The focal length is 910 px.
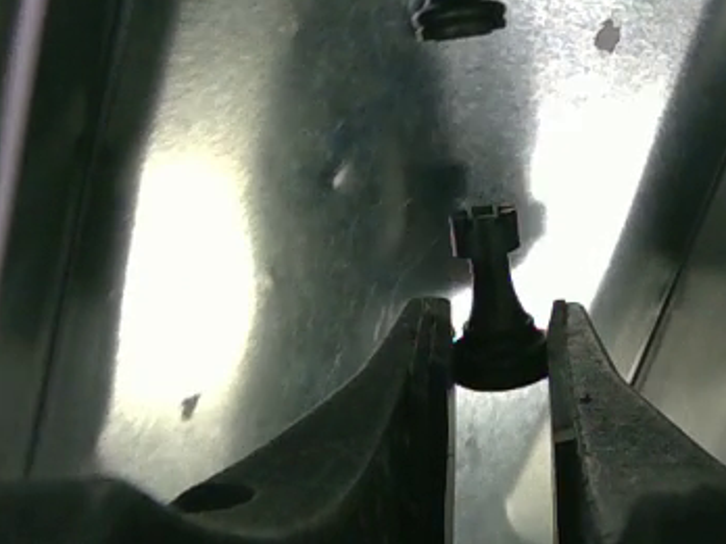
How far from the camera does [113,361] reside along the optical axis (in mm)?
187

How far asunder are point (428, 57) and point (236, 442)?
8.8 centimetres

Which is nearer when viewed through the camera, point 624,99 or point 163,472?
point 624,99

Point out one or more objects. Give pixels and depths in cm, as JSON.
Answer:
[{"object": "silver tin", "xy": [274, 219], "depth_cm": 17.5}]

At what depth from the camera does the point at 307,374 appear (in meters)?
0.188

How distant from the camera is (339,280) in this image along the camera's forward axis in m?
0.179

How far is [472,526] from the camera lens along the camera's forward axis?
0.203 meters

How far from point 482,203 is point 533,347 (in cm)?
3.9

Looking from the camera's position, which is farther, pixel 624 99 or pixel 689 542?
pixel 624 99

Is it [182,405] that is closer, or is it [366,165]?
[366,165]

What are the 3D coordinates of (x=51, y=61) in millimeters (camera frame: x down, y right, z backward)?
(-36, -51, -161)

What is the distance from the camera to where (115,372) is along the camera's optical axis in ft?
0.616

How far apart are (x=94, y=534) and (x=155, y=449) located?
0.537 feet

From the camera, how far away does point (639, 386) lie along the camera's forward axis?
0.188 metres

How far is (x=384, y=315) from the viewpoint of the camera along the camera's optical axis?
182 millimetres

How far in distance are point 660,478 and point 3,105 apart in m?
0.132

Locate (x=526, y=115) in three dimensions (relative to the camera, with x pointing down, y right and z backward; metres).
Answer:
(-0.029, 0.031, -0.165)

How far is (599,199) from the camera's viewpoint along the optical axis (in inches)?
6.76
